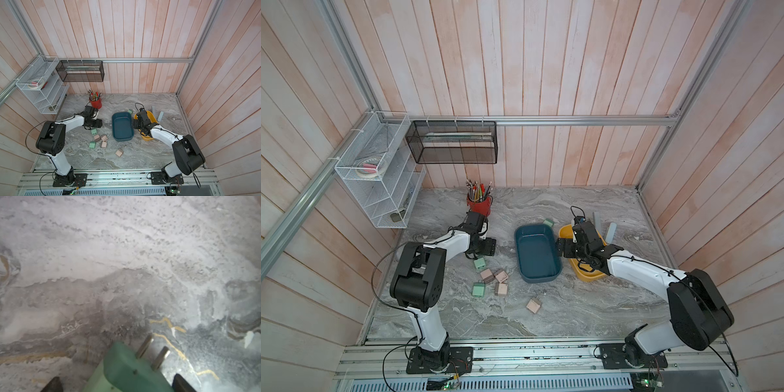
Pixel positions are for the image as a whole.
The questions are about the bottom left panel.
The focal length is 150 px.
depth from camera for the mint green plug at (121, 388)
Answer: About 7.3 cm.
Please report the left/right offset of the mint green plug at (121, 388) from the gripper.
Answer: 0.2 cm to the right.
